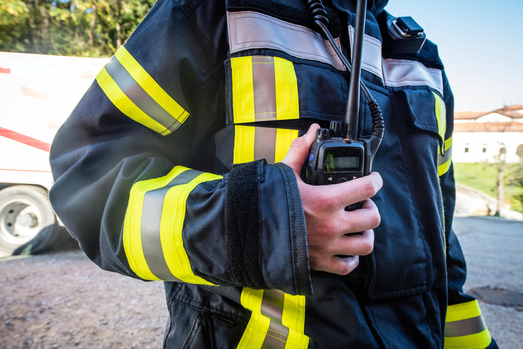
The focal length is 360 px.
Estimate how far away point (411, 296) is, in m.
0.45
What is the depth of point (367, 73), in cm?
46.8
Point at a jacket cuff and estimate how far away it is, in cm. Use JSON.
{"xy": [266, 229], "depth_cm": 32.1}
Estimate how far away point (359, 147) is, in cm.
37.1
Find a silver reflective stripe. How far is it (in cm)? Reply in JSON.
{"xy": [278, 37], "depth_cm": 41.0}
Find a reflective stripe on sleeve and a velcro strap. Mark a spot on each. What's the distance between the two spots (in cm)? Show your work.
Reflective stripe on sleeve: at (161, 225), depth: about 34.5 cm
Velcro strap: at (244, 224), depth: about 32.0 cm
Gap in the image plane: about 8.1 cm
Depth gap = 34.5 - 32.0 = 2.5 cm
Straight-line distance = sqrt(gap in the image plane^2 + depth gap^2) = sqrt(8.1^2 + 2.5^2) = 8.5 cm
